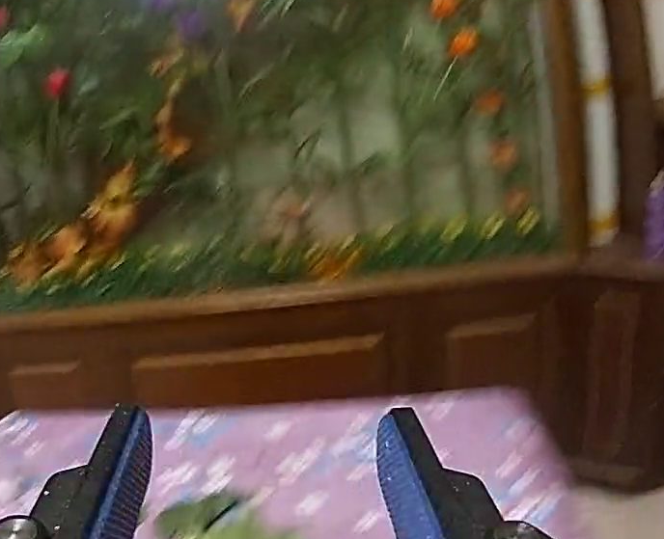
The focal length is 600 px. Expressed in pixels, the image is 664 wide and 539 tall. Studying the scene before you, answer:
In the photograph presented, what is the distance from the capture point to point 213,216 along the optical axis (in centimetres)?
158.4

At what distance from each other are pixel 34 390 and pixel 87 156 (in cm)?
73.2

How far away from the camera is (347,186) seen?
1.59m

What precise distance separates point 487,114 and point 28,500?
1.40 meters

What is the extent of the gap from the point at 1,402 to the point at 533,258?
5.425 ft

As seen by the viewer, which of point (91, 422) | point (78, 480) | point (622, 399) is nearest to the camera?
point (78, 480)

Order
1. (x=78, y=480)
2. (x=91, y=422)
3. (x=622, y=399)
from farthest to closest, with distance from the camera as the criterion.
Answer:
(x=622, y=399) > (x=91, y=422) > (x=78, y=480)

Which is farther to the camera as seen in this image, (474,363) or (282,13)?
(474,363)

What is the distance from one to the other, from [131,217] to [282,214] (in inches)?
16.10

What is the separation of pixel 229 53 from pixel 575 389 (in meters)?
1.35

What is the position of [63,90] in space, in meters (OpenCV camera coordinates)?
(-0.720, -0.493, 1.438)

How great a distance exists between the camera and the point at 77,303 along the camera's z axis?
5.175ft

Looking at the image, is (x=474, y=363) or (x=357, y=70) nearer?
(x=357, y=70)

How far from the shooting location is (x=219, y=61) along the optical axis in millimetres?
1440

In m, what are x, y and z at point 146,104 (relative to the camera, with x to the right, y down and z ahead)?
(-0.482, -0.436, 1.460)

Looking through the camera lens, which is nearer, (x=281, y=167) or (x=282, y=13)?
(x=282, y=13)

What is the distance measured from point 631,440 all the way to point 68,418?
1.52m

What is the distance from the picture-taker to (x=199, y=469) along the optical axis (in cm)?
78.6

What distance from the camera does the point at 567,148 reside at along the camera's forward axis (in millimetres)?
1489

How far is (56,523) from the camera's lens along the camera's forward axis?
7.7cm

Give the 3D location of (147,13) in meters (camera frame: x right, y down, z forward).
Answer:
(-0.466, -0.671, 1.382)

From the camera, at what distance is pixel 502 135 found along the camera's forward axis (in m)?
1.55

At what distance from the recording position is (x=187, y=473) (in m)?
0.78
